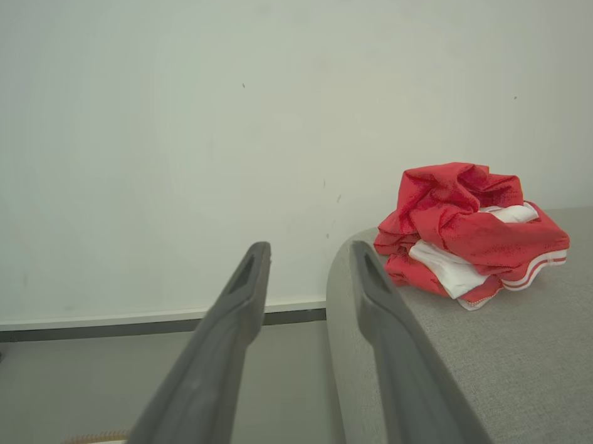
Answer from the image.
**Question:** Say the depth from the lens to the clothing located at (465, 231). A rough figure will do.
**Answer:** Around 31 cm.

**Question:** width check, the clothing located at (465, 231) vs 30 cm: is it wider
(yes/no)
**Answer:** No.

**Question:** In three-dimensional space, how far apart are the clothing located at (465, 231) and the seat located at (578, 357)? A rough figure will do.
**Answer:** Around 15 cm.

